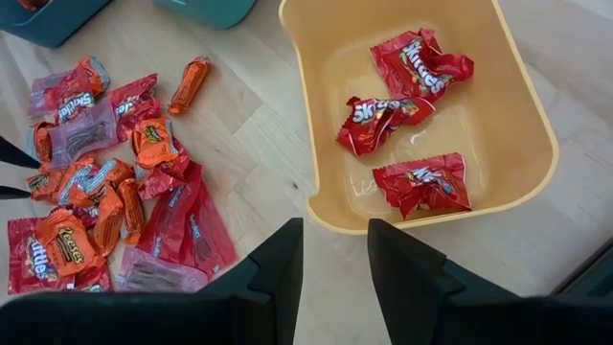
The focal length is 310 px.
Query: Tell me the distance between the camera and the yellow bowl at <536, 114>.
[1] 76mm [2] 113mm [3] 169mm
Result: [3] 169mm
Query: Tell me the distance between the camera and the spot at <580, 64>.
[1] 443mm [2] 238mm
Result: [2] 238mm
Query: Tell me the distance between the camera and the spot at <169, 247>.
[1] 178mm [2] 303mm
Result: [2] 303mm
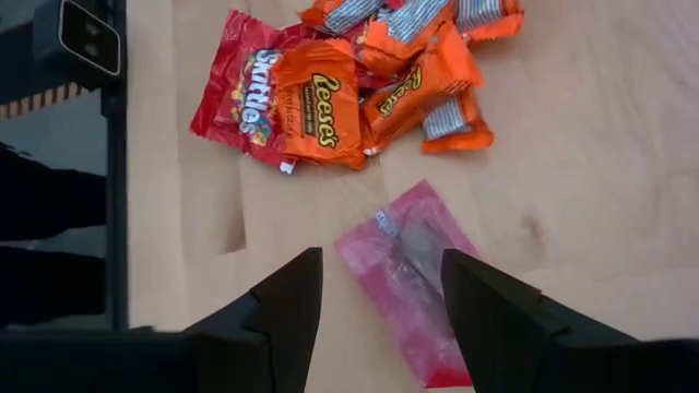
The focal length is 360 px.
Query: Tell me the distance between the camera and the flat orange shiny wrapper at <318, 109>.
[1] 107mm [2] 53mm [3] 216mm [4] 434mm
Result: [3] 216mm
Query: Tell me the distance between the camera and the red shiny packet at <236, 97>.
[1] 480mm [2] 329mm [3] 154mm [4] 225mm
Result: [4] 225mm
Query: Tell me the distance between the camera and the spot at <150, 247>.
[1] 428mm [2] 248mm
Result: [2] 248mm
